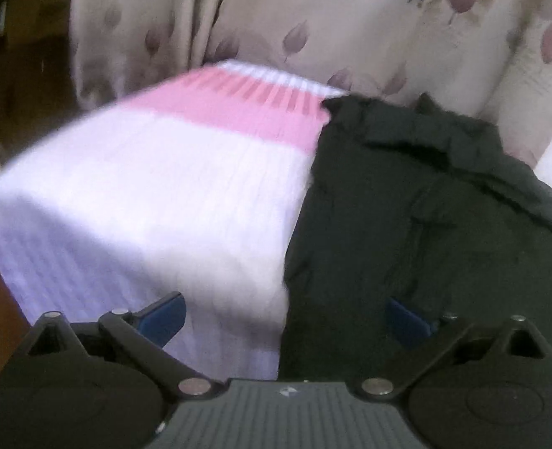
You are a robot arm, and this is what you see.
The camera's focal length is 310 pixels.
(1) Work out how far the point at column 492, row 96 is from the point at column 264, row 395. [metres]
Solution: 0.826 metres
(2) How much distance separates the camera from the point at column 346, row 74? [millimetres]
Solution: 674 millimetres
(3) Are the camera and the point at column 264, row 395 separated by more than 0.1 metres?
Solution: no
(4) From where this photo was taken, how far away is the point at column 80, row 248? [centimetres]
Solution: 22.7 centimetres
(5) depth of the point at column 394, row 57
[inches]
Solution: 24.2 inches
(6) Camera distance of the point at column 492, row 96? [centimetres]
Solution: 58.3 centimetres
